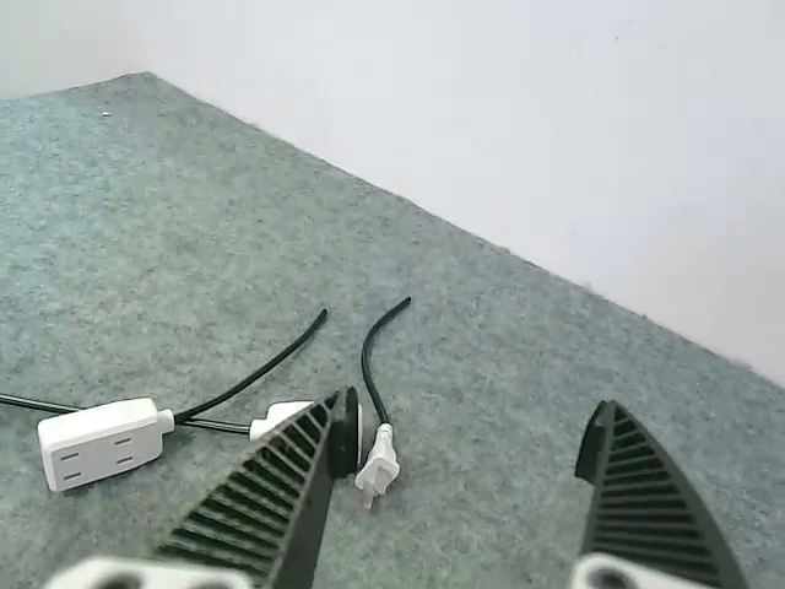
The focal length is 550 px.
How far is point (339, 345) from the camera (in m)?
0.353
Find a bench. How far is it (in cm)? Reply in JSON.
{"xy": [149, 221], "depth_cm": 41.8}
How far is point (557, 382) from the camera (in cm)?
35.9
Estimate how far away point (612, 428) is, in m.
0.110
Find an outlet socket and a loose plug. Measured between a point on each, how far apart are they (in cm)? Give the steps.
Outlet socket: pixel (104, 443), depth ≈ 25.5 cm
Loose plug: pixel (378, 466), depth ≈ 27.7 cm
Difference in the image plane ≈ 12.6 cm
Depth difference = 27.7 − 25.5 = 2.2 cm
Total distance = √(difference in the image plane² + depth difference²) = √(12.6² + 2.2²) = 12.8 cm
